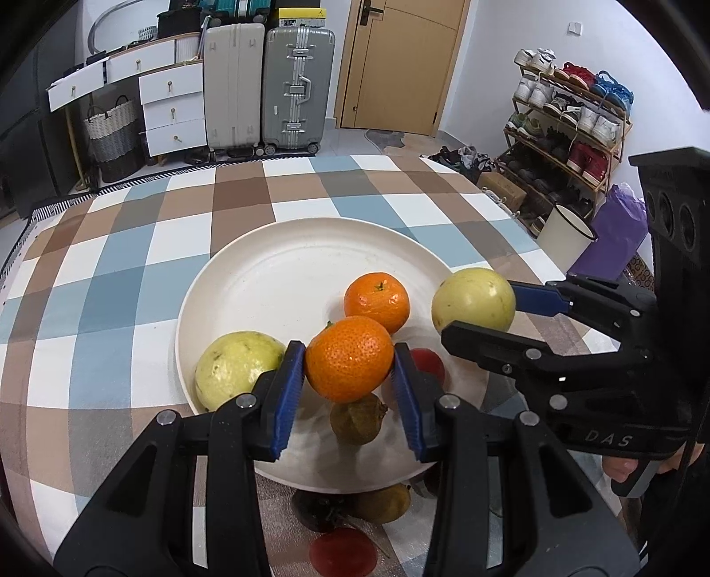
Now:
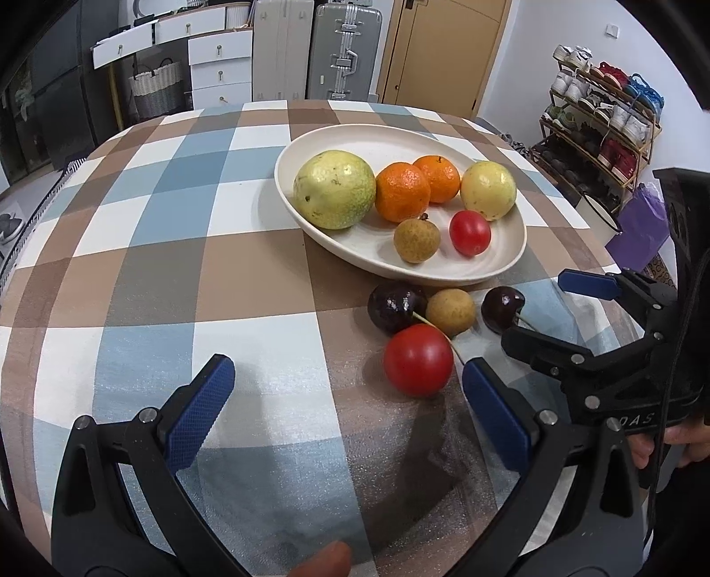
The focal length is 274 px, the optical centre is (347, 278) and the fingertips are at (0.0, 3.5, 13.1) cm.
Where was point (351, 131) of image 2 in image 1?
[277, 232]
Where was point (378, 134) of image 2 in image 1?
[306, 233]
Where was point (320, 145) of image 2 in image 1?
[239, 262]
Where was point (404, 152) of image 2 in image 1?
[341, 256]
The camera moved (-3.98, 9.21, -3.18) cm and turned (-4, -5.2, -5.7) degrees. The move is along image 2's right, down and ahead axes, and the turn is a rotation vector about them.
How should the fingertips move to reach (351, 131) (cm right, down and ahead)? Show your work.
In image 1: (277, 232)
Lens distortion: too large to triangulate
Depth by eye: about 25.2 cm
Right of the camera: about 0.4 cm
Down from the camera: about -15.1 cm
From the fingertips = (right, down, depth) - fingertips = (0.4, -15.1, 25.2) - (0.0, 3.5, 13.1) = (0.4, -18.6, 12.1) cm
Between the fingers? no
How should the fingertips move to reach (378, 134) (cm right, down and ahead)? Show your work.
In image 1: (306, 233)
Lens distortion: too large to triangulate
Depth by eye: about 26.0 cm
Right of the camera: about 3.3 cm
Down from the camera: about -15.3 cm
From the fingertips = (right, down, depth) - fingertips = (3.3, -15.3, 26.0) - (0.0, 3.5, 13.1) = (3.3, -18.8, 12.9) cm
Between the fingers? no
